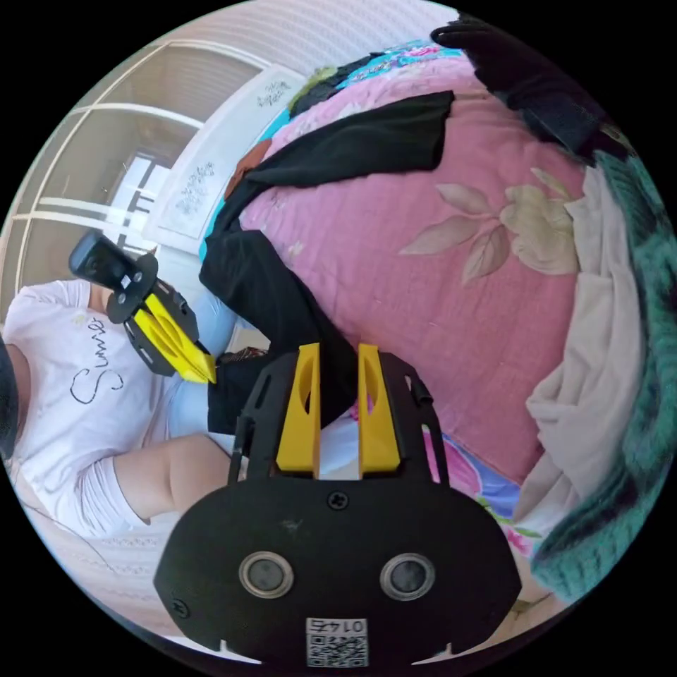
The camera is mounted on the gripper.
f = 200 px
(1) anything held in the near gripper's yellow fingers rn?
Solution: no, nothing between them
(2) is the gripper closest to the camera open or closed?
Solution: open
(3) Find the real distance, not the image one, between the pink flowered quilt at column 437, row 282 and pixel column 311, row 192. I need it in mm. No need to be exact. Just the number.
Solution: 283
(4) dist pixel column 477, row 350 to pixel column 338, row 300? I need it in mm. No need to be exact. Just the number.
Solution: 144
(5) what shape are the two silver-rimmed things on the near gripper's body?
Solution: round
